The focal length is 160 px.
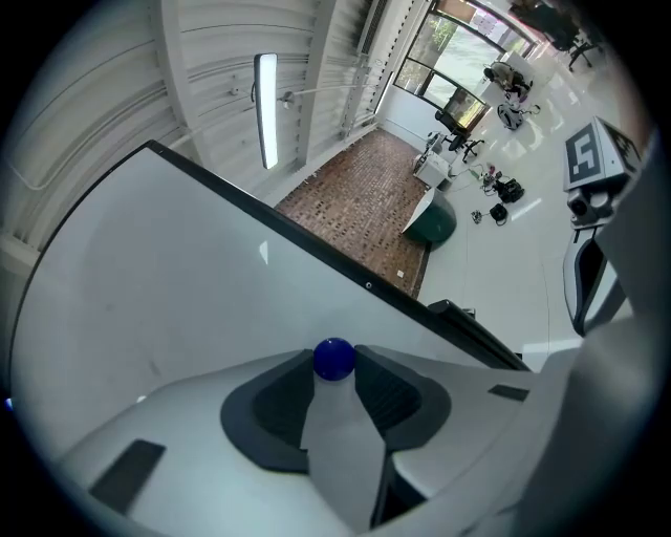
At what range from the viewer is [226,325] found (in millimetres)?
137

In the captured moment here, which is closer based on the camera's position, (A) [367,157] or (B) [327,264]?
(B) [327,264]

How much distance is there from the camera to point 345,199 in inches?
117.82

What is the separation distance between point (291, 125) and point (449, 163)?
14.946 feet

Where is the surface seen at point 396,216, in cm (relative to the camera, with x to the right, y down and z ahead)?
(123.6, -102.1, 311.1)

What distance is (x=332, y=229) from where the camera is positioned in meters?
2.695

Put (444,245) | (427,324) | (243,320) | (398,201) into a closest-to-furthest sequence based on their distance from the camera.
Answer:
(243,320) < (427,324) < (444,245) < (398,201)

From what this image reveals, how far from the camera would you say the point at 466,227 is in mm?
2156

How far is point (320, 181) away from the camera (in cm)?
304.1

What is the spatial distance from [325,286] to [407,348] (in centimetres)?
11.3

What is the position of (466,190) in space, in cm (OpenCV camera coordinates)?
(264.9, -155.2, 256.0)

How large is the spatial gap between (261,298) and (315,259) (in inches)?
2.66

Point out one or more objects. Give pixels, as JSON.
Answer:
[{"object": "small blue magnet", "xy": [333, 360]}]

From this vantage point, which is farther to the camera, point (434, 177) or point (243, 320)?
point (434, 177)

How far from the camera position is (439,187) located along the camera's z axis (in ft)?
12.401

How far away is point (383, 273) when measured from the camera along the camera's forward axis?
101.91 inches

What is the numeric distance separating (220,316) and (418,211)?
11.036ft

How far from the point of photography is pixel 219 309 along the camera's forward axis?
14.0 cm
